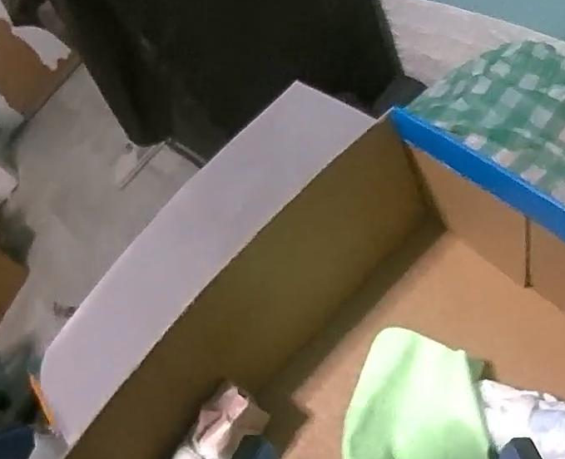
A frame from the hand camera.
nearest to cam (the spot at pixel [9, 130]|the spot at pixel [203, 172]) = spot at pixel [203, 172]
depth of the spot at pixel [367, 174] (inches) = 11.6
farther from camera (the spot at pixel [537, 213] vs the spot at pixel [424, 156]) = spot at pixel [424, 156]
depth at the spot at pixel [433, 204] (inches) = 12.9
the spot at pixel [424, 156] distance from the spot at pixel [170, 239] (inches) = 9.9
